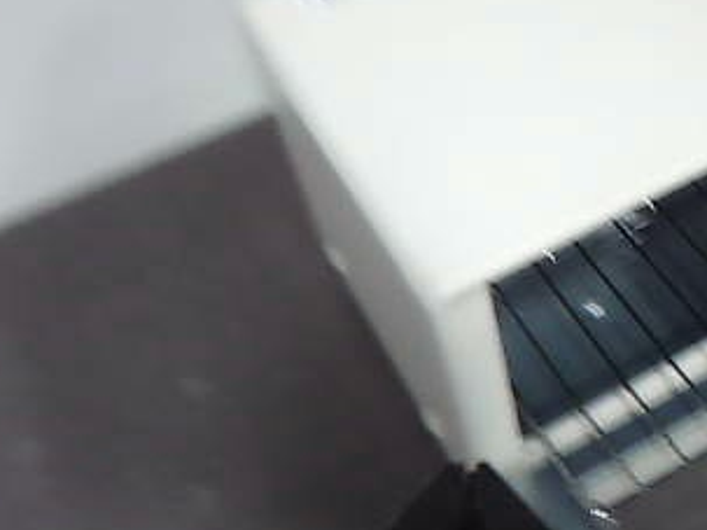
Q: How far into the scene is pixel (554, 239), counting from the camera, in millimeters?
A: Approximately 361 mm.
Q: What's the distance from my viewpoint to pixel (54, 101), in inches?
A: Somewhere near 27.9 in.
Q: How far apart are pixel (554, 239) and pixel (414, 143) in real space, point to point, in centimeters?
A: Estimated: 7.4 cm.
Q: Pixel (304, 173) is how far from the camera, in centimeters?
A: Depth: 55.4 cm.
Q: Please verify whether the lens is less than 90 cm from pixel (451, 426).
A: Yes.
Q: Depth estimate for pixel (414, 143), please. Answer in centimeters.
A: I'd say 40.5 cm.
